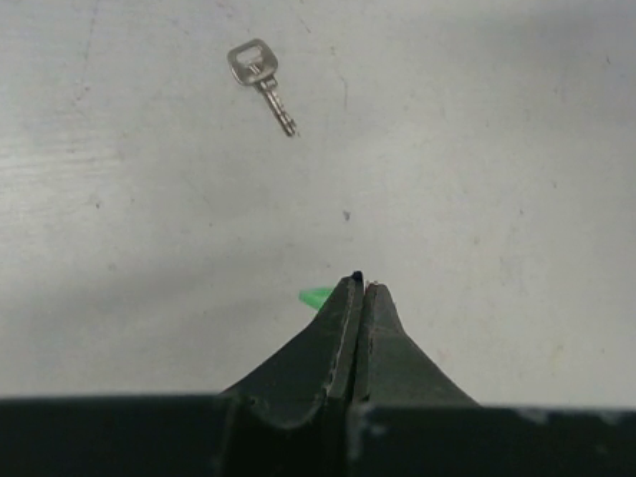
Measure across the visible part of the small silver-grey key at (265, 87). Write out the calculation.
Actual span ≈ 5.3 cm
Edge pixels: (244, 45), (290, 137)
Apparent span = √((290 - 244)² + (137 - 45)²) = 103 px
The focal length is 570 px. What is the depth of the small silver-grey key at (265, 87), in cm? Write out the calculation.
Distance = focal length × actual span / apparent span = 570 × 5.3 / 103 = 29.3 cm
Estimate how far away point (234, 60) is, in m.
0.289
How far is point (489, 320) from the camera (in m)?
0.368
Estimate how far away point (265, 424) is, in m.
0.040
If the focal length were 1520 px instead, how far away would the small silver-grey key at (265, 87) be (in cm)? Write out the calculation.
Distance = focal length × actual span / apparent span = 1520 × 5.3 / 103 = 78.2 cm
